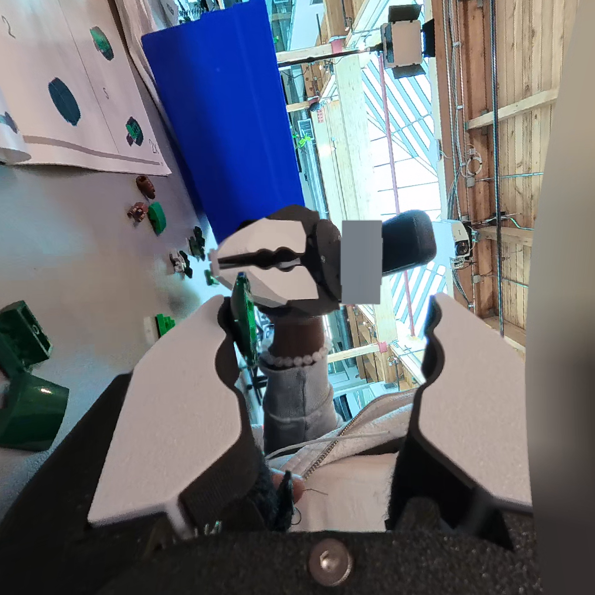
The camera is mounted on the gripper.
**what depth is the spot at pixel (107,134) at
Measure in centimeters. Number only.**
20.3

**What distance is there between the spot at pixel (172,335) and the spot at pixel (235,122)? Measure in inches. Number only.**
11.3

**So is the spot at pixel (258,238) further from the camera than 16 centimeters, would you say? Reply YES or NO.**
YES

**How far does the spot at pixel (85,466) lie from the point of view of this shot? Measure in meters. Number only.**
0.070

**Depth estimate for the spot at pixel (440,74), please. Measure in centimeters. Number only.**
384.3

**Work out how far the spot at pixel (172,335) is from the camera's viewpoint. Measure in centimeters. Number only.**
10.6

